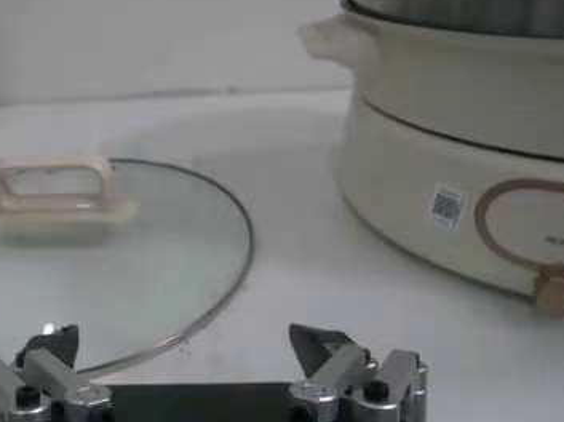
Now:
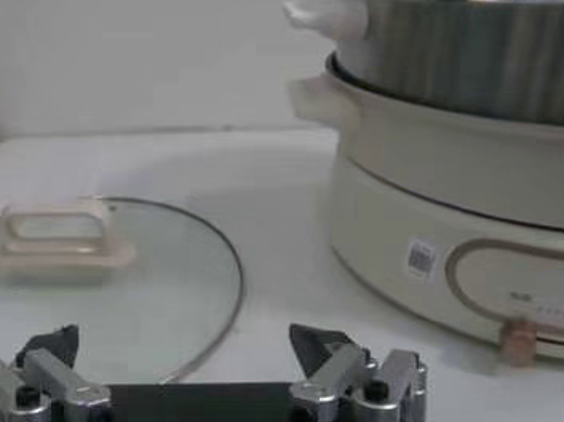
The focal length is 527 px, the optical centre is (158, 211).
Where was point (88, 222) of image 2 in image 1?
[86, 176]
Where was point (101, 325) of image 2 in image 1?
[100, 288]
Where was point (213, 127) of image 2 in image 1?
[217, 89]
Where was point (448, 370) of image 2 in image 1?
[475, 326]
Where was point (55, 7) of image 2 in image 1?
out of view
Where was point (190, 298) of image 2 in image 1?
[197, 255]
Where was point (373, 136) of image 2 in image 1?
[394, 74]
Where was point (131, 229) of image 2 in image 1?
[133, 189]
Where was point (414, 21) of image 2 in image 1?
out of view
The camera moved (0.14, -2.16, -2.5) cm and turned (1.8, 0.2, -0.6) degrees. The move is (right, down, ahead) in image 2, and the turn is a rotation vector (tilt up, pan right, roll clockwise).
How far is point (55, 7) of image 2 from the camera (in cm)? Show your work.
Match in image 1: out of view, so can't triangulate
Depth by eye ≈ 67.6 cm
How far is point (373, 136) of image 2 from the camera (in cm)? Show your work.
Match in image 1: (394, 74)
Lens distortion: small
With the camera's turn undone = (394, 74) rotated by (-1.8, -0.2, 0.6) degrees = (391, 94)
Shift in y = 94 - 136 = -42 px
Pixels from centre = 94 - 211 = -117 px
Depth = (focal length · move down - pixels from centre · move ahead) / shift = (527 · (-2.16) - (-117) · (-2.5)) / (-42) = (-1138.32 - 292.5) / (-42) = -1430.82 / (-42) = 34.1 cm
